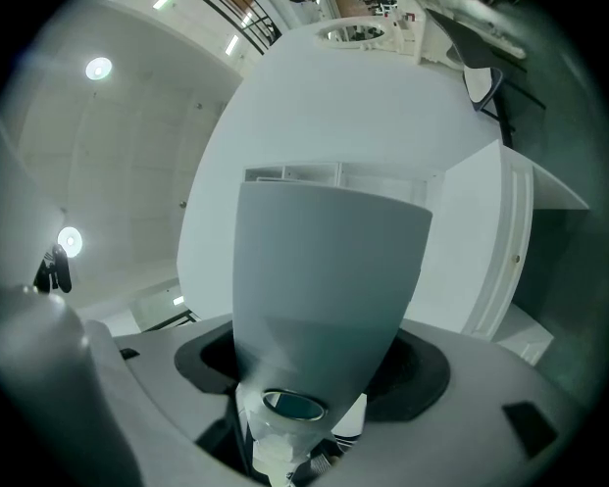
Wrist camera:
(1) What's the depth of the spot at <202, 240> in this frame? Roughly is fine.
Solution: Roughly 1.59 m
(2) Compute the depth of the spot at <428, 143> in camera coordinates. Roughly is fine.
Solution: Roughly 0.51 m
(3) Is the distance from the camera to the spot at <265, 238> greater than the distance to the spot at <328, 148>? (Y/N)
Solution: N
(4) Please tell me the depth of the spot at <276, 250> as seen from the camera. Roughly is fine.
Solution: Roughly 0.06 m
(5) The spot at <219, 161> to the spot at <265, 238>, how far? Roughly is fine.
Solution: Roughly 1.78 m
